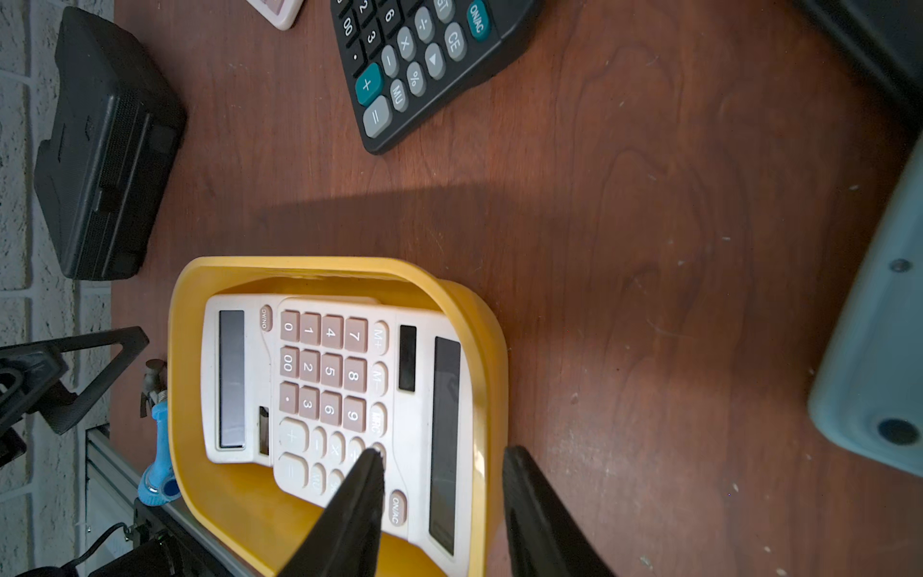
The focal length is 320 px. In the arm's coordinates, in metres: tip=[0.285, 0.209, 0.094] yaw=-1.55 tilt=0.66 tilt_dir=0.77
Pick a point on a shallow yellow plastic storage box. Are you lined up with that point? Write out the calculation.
Shallow yellow plastic storage box: pixel (261, 521)
Where the gripper would land if it went straight down: (477, 436)
Gap right in the image ≈ -0.152 m
Gap up in the image ≈ -0.088 m
Image right, in the arm's axes = (cos(yaw), sin(yaw)) = (cos(-1.55), sin(-1.55)) = (0.021, -1.000)
Image up, in the arm's axes = (-sin(yaw), cos(yaw)) = (1.000, 0.021)
Move = gap right * image right + gap up * image up = -0.152 * (0.021, -1.000) + (-0.088) * (1.000, 0.021) = (-0.091, 0.150) m
Goal = tip + move = (0.285, 0.209) + (-0.091, 0.150) = (0.194, 0.359) m
Length of the move = sqrt((-0.091)^2 + 0.150^2) = 0.175 m
Lined up (within 0.02 m)? 0.175 >= 0.02, so no
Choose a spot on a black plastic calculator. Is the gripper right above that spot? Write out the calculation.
Black plastic calculator: pixel (418, 49)
Where the gripper would land if it went straight down: (477, 436)
Gap right in the image ≈ -0.054 m
Gap up in the image ≈ 0.172 m
Image right, in the arm's axes = (cos(yaw), sin(yaw)) = (cos(-1.55), sin(-1.55)) = (0.021, -1.000)
Image up, in the arm's axes = (-sin(yaw), cos(yaw)) = (1.000, 0.021)
Move = gap right * image right + gap up * image up = -0.054 * (0.021, -1.000) + 0.172 * (1.000, 0.021) = (0.171, 0.058) m
Goal = tip + move = (0.285, 0.209) + (0.171, 0.058) = (0.456, 0.267) m
Length of the move = sqrt(0.171^2 + 0.058^2) = 0.181 m
Lined up (within 0.02 m)? 0.181 >= 0.02, so no
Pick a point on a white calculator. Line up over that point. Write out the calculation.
White calculator: pixel (331, 375)
Where the gripper would land if it went straight down: (477, 436)
Gap right in the image ≈ -0.105 m
Gap up in the image ≈ 0.000 m
Image right, in the arm's axes = (cos(yaw), sin(yaw)) = (cos(-1.55), sin(-1.55)) = (0.021, -1.000)
Image up, in the arm's axes = (-sin(yaw), cos(yaw)) = (1.000, 0.021)
Move = gap right * image right + gap up * image up = -0.105 * (0.021, -1.000) + 0.000 * (1.000, 0.021) = (-0.002, 0.105) m
Goal = tip + move = (0.285, 0.209) + (-0.002, 0.105) = (0.283, 0.314) m
Length of the move = sqrt((-0.002)^2 + 0.105^2) = 0.105 m
Lined up before the move (within 0.02 m)? 0.105 >= 0.02, so no
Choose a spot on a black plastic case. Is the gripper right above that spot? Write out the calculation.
Black plastic case: pixel (104, 163)
Where the gripper would land if it went straight down: (477, 436)
Gap right in the image ≈ -0.411 m
Gap up in the image ≈ 0.163 m
Image right, in the arm's axes = (cos(yaw), sin(yaw)) = (cos(-1.55), sin(-1.55)) = (0.021, -1.000)
Image up, in the arm's axes = (-sin(yaw), cos(yaw)) = (1.000, 0.021)
Move = gap right * image right + gap up * image up = -0.411 * (0.021, -1.000) + 0.163 * (1.000, 0.021) = (0.154, 0.414) m
Goal = tip + move = (0.285, 0.209) + (0.154, 0.414) = (0.439, 0.623) m
Length of the move = sqrt(0.154^2 + 0.414^2) = 0.442 m
Lined up (within 0.02 m)? 0.442 >= 0.02, so no
